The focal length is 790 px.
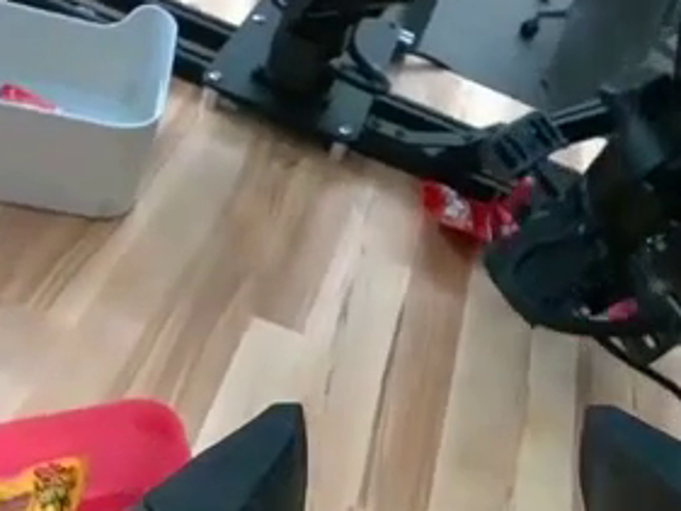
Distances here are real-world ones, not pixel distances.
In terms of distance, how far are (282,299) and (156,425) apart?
171mm

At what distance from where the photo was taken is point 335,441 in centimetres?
44.3

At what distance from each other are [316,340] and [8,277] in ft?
0.60

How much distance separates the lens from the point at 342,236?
56.5cm

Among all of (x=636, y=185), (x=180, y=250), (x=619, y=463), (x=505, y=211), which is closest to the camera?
(x=619, y=463)

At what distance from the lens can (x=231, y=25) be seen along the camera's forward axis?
2.253ft

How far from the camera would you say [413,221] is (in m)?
0.60

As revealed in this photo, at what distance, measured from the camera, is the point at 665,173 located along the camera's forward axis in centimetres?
39.5

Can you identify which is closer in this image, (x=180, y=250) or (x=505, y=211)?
(x=180, y=250)

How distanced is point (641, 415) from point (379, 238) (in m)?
0.22

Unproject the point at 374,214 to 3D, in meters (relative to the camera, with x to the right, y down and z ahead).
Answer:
(0.026, -0.030, 0.593)

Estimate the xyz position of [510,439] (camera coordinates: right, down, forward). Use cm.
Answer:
(10.6, 11.5, 47.9)

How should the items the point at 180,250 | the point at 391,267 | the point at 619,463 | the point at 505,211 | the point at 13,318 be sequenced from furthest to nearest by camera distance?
the point at 505,211 → the point at 391,267 → the point at 180,250 → the point at 13,318 → the point at 619,463

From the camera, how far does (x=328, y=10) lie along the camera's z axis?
0.56m

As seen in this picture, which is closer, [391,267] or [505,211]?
[391,267]

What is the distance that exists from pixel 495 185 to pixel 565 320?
18.9cm

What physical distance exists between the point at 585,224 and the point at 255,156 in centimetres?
25.7

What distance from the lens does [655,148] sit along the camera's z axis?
395 millimetres

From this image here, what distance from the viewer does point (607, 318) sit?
470 millimetres

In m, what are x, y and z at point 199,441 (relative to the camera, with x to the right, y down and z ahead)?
(-0.074, 0.100, 0.417)

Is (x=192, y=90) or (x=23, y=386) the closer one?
(x=23, y=386)

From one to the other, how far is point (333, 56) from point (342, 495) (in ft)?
1.14

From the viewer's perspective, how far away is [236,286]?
50.1 centimetres
